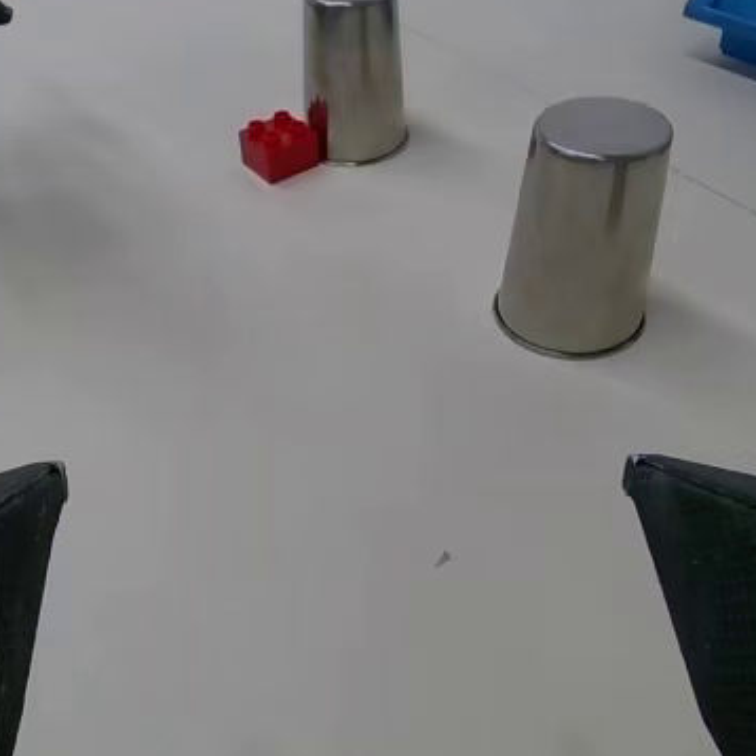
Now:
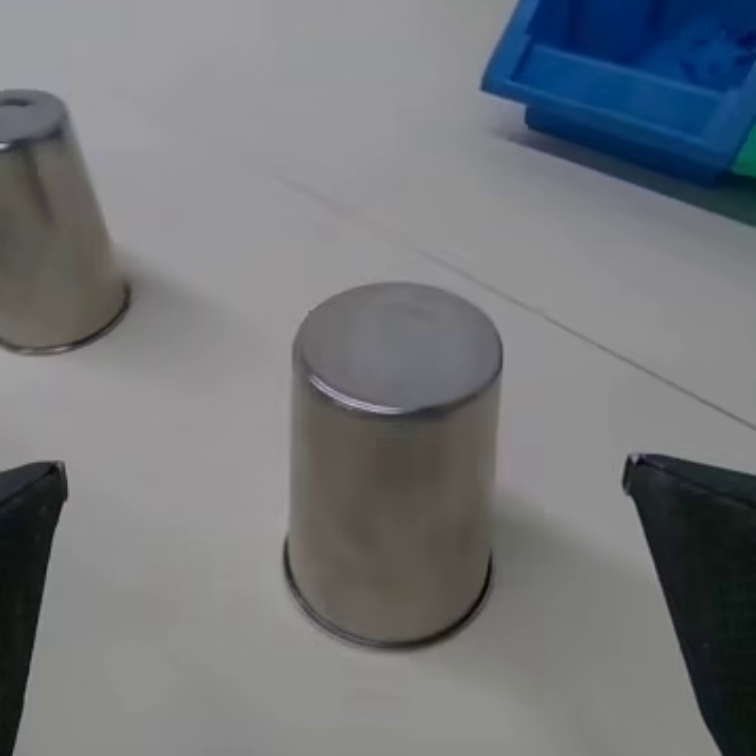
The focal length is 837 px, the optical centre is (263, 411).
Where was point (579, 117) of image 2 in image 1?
out of view
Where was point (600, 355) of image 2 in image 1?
[750, 209]
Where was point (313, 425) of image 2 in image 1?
[539, 181]
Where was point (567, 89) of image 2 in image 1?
out of view
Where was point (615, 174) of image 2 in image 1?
out of view
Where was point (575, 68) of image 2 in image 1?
out of view
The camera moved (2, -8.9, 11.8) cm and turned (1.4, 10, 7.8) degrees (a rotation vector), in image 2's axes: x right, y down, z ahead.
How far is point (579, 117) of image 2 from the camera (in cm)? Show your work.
In image 1: out of view, so can't triangulate
Depth by eye: about 37.8 cm
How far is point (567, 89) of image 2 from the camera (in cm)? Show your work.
In image 1: out of view, so can't triangulate
Depth by eye: about 38.2 cm
